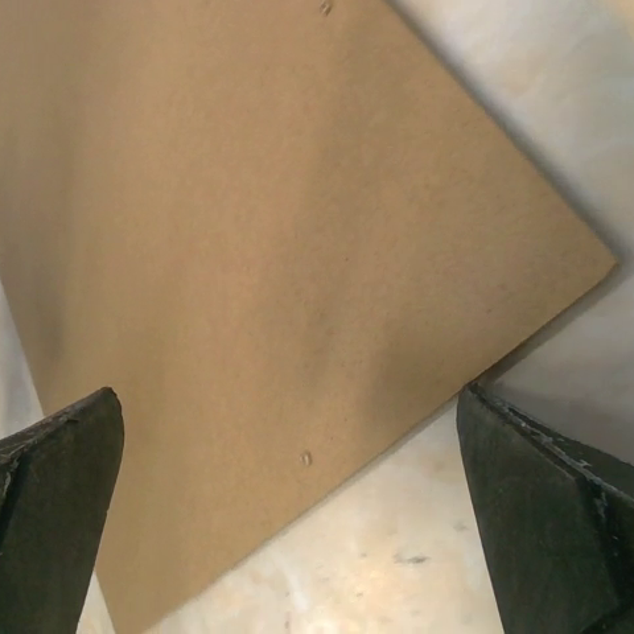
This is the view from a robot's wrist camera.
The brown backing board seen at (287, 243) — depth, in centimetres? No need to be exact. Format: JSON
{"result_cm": 20}
